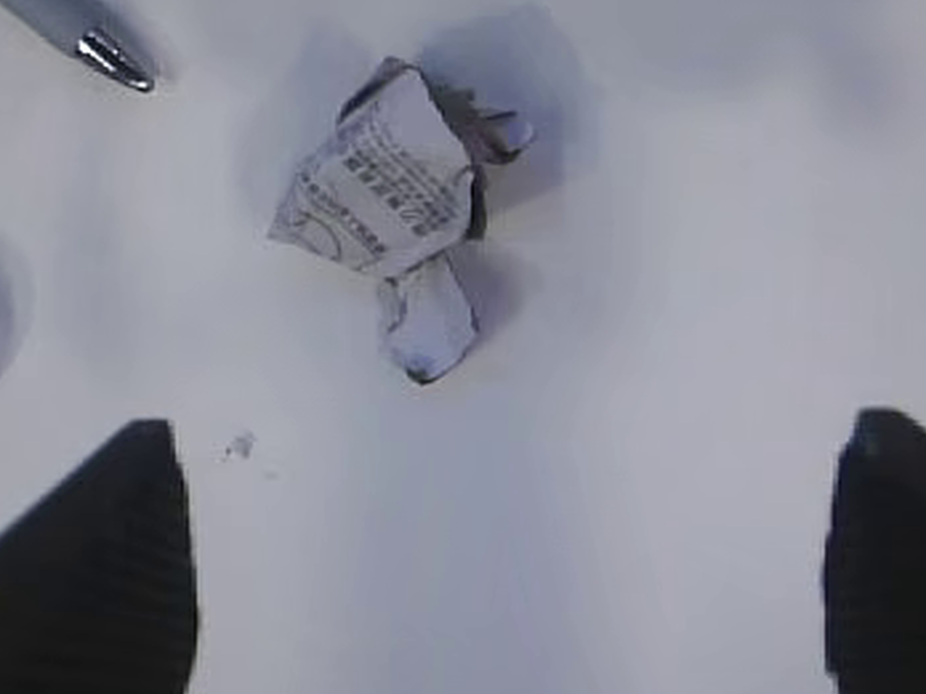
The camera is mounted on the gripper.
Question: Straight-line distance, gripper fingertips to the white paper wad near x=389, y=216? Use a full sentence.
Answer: Distance from the claw tips to the white paper wad near x=389, y=216 is estimated at 5.6in.

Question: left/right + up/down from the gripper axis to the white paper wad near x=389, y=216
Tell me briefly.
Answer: Shift 0.8in to the left and 1.6in down.

